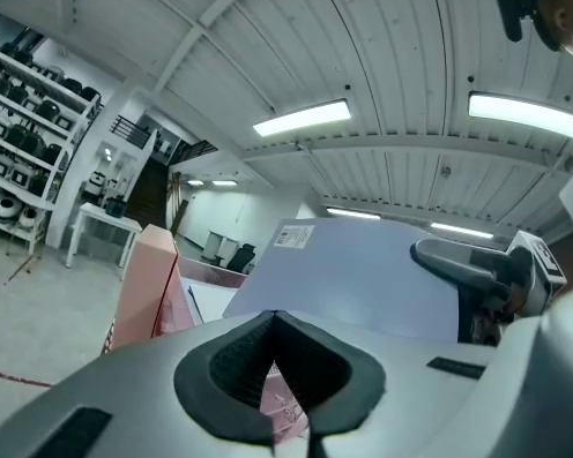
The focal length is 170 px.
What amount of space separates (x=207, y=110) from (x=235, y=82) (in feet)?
3.137

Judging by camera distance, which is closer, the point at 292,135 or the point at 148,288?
the point at 148,288

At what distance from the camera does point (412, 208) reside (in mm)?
3262

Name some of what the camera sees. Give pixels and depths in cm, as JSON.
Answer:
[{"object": "organizer", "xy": [141, 288], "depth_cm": 19.1}]

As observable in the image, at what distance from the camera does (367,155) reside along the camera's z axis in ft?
7.874

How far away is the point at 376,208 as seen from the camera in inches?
144.69

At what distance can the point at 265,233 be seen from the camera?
4.115 m

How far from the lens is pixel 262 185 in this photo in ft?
15.195

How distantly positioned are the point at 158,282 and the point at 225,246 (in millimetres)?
4281

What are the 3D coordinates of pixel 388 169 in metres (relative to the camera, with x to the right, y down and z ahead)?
(1.630, -0.940, 2.495)

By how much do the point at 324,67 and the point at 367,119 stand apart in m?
0.795

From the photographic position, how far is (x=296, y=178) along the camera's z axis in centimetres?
399.7

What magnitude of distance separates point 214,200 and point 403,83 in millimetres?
5488

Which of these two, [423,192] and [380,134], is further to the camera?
[423,192]

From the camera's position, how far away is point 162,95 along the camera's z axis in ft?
6.409

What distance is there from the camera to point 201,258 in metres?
4.112

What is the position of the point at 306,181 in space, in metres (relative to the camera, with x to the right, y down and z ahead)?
(0.481, -1.111, 4.001)

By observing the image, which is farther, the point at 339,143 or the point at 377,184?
the point at 377,184
